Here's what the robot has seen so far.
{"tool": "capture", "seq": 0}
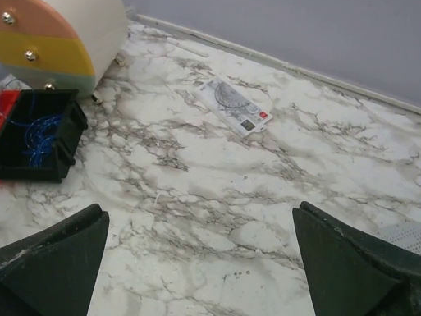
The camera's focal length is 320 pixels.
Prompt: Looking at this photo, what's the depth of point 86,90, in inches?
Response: 25.7 inches

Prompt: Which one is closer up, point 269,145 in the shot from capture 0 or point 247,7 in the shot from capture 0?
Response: Point 269,145 in the shot from capture 0

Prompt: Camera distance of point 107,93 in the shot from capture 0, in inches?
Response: 28.7 inches

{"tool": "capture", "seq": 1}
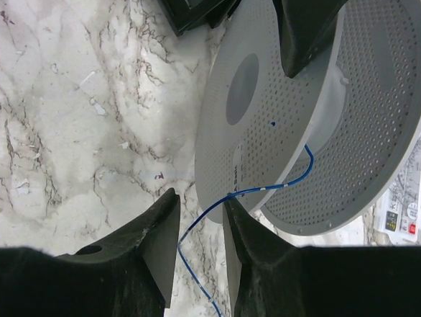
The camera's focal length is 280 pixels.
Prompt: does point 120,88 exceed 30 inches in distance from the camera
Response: No

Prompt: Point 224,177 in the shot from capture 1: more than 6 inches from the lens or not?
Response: Yes

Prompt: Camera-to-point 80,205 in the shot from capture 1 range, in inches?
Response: 10.3 inches

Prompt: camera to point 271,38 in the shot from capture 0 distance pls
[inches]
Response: 28.8 inches

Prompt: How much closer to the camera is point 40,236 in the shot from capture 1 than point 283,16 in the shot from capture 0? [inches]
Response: 16.8 inches

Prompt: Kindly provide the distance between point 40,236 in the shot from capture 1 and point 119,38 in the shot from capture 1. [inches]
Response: 8.0 inches

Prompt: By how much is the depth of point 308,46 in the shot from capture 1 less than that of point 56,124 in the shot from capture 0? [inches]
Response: 21.5 inches

